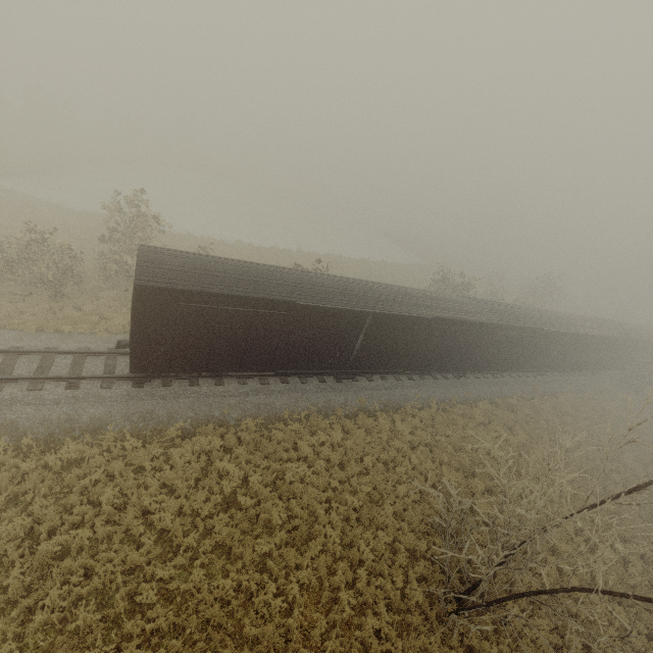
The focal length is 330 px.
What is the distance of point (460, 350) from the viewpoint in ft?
63.3

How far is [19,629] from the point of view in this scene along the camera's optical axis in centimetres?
701

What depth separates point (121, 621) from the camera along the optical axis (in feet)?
25.4

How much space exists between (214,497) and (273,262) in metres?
22.6

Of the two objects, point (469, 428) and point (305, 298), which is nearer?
point (305, 298)

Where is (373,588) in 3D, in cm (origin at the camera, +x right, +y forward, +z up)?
(137, 944, -756)

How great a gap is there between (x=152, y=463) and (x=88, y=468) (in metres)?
1.82

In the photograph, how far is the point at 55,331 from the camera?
48.9 feet

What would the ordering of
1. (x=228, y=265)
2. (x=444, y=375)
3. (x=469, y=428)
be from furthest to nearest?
(x=444, y=375), (x=469, y=428), (x=228, y=265)

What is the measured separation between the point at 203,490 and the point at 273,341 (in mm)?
5879

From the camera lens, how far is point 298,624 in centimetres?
865

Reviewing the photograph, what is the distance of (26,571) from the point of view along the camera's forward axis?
7.76m

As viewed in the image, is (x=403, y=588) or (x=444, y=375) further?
(x=444, y=375)

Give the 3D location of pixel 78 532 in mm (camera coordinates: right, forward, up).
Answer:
(-6474, 8508, -5357)

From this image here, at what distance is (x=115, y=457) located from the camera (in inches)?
431

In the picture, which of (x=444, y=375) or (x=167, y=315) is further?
(x=444, y=375)

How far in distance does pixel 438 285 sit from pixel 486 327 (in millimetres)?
12781

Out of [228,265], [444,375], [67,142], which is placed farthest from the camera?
[67,142]
